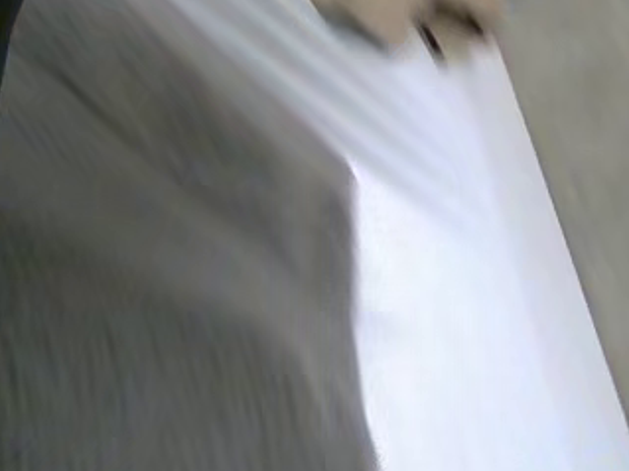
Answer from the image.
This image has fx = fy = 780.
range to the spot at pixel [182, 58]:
290 mm.
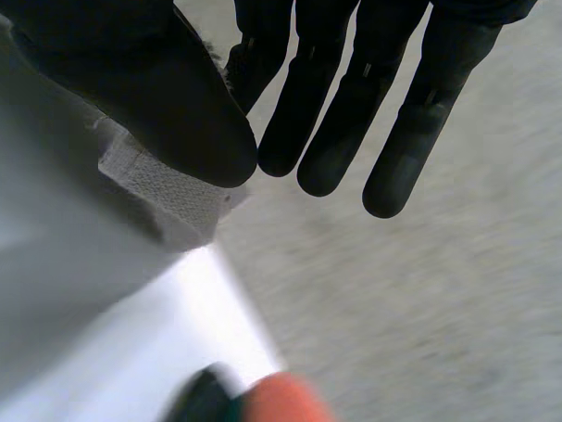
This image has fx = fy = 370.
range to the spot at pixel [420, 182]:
515 mm.
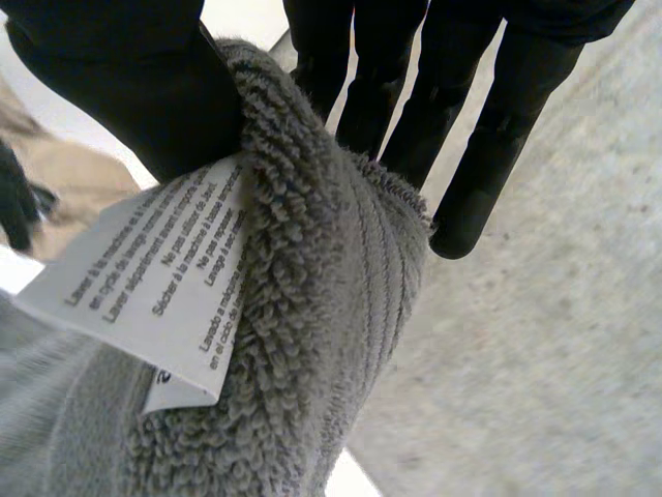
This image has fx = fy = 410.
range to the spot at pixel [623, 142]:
602 mm.
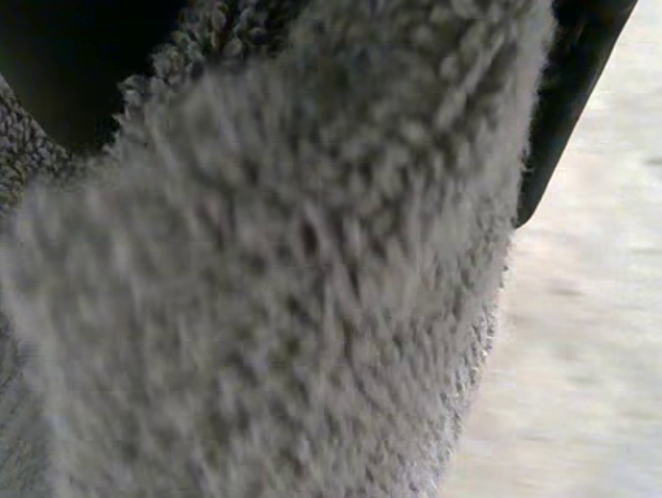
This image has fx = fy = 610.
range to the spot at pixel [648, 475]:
499 mm.
